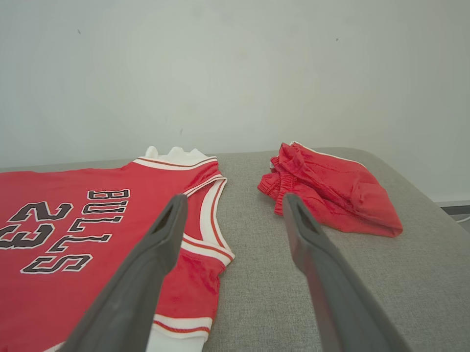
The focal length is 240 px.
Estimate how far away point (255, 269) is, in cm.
24.3
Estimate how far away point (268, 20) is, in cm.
50.5
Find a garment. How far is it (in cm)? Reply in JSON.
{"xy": [339, 189], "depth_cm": 29.4}
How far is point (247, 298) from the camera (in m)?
0.220
